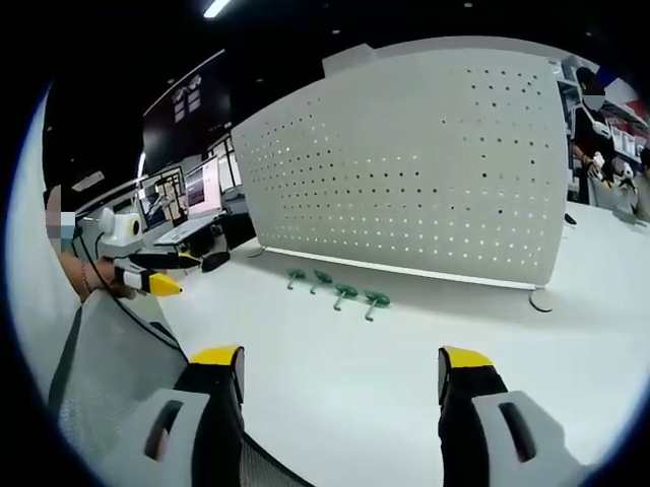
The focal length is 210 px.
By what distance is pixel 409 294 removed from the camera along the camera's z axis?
0.33 meters

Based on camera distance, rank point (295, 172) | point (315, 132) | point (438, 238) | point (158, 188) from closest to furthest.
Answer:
point (438, 238) → point (315, 132) → point (295, 172) → point (158, 188)

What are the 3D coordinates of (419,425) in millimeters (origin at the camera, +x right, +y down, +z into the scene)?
(77, 165, 139)

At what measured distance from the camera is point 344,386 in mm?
202

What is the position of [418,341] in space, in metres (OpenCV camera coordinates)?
(0.102, 0.116, 0.239)

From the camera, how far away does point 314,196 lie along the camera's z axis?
16.78 inches

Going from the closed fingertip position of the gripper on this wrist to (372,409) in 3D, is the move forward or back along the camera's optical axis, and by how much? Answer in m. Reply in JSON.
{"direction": "forward", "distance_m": 0.041}

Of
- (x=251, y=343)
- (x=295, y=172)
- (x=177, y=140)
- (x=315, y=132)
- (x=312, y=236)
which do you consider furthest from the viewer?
(x=177, y=140)

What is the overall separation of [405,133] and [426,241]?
0.18m

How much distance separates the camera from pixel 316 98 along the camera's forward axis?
32.0cm

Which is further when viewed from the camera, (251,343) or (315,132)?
(315,132)

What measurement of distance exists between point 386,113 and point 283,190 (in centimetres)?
28.7

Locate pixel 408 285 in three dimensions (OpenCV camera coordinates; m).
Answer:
(0.122, 0.062, 0.349)

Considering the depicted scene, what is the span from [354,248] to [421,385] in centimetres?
29.1

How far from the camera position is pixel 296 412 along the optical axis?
175mm

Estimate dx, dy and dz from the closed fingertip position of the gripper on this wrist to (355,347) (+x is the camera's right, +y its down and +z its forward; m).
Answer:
(0.012, 0.069, 0.124)

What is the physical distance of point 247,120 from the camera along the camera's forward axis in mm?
435

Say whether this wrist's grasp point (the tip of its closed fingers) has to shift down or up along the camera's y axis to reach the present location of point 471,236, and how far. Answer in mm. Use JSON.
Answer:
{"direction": "up", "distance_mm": 75}

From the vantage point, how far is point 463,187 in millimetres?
263

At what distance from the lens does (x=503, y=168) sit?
0.706ft

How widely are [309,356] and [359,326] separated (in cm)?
8.1

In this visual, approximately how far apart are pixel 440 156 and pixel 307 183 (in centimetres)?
26.2

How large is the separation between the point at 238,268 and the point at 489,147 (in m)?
0.61

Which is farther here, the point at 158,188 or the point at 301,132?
the point at 158,188

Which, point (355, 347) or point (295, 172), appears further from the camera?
point (295, 172)

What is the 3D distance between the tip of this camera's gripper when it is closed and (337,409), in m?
0.12

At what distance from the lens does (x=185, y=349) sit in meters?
0.27
